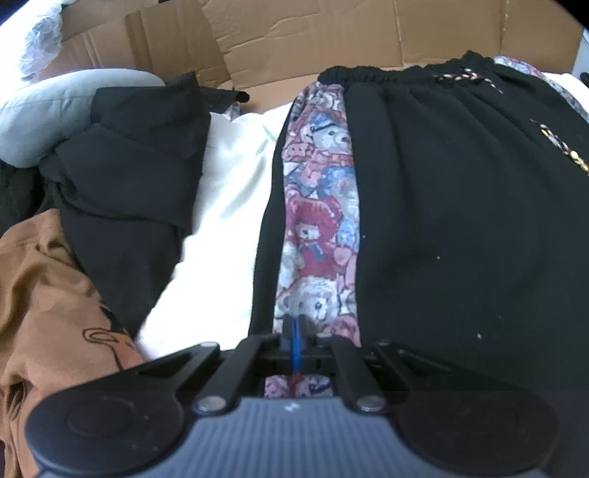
the black garment at (136, 176) observed depth = 0.17m.
depth reading for the black shorts at (459, 220) = 0.15m.
deeper object, the point at (452, 332) vs the point at (105, 314) = The point at (105, 314).
the point at (105, 348) distance from lens = 0.12m.
the point at (221, 179) compared to the point at (144, 47), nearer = The point at (221, 179).
